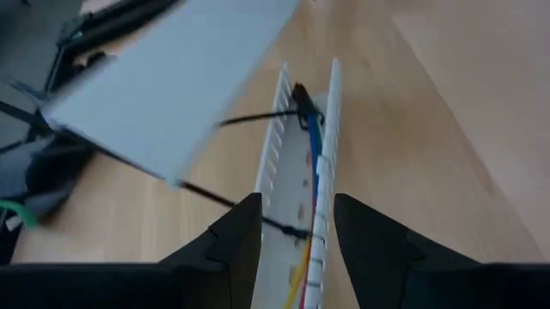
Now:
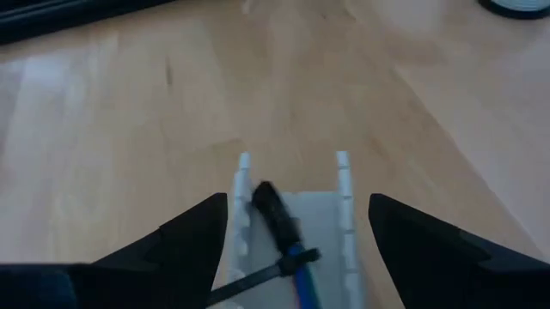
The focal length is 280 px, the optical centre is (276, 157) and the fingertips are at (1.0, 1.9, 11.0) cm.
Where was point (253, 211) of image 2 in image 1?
[290, 99]
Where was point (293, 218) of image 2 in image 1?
[312, 101]
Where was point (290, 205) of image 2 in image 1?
[312, 95]
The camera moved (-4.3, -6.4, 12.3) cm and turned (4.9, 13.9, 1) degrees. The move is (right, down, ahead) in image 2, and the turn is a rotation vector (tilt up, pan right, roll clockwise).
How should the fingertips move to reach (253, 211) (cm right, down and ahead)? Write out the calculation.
Same point in image 1: (290, 99)
Lens distortion: small
With the camera's turn undone = (290, 99) rotated by (-4.9, -13.9, -1) degrees = (221, 123)
Disparity in y = 123 - 211 = -88 px
Pixels from centre = 123 - 157 = -34 px
Depth = (focal length * move down - pixels from centre * move ahead) / disparity = (280 * (-6.4) - (-34) * 12.3) / (-88) = (-1792 - (-418.2)) / (-88) = -1373.8 / (-88) = 15.6 cm
Right of the camera = (x - centre x) * depth / focal length = (253 - 276) * 15.6 / 280 = -1.3 cm
Down from the camera = (y - centre y) * depth / focal length = (211 - 157) * 15.6 / 280 = 3.0 cm
From the fingertips = (right, down, depth) - fingertips = (-1.3, 3.0, 15.6) - (1.0, 1.9, 11.0) = (-2.3, 1.1, 4.6) cm
Is that point where the fingertips would close? no
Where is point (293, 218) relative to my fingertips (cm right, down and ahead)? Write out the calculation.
Same point in image 1: (312, 101)
Lens distortion: small
With the camera's turn undone = (312, 101) rotated by (-4.9, -13.9, -1) degrees = (243, 126)
Disparity in y = 126 - 218 = -92 px
Pixels from centre = 126 - 157 = -31 px
Depth = (focal length * move down - pixels from centre * move ahead) / disparity = (280 * (-6.4) - (-31) * 12.3) / (-92) = (-1792 - (-381.3)) / (-92) = -1410.7 / (-92) = 15.3 cm
Right of the camera = (x - centre x) * depth / focal length = (293 - 276) * 15.3 / 280 = 0.9 cm
Down from the camera = (y - centre y) * depth / focal length = (218 - 157) * 15.3 / 280 = 3.3 cm
From the fingertips = (right, down, depth) - fingertips = (0.9, 3.3, 15.3) - (1.0, 1.9, 11.0) = (-0.1, 1.4, 4.3) cm
Is that point where the fingertips would close? no
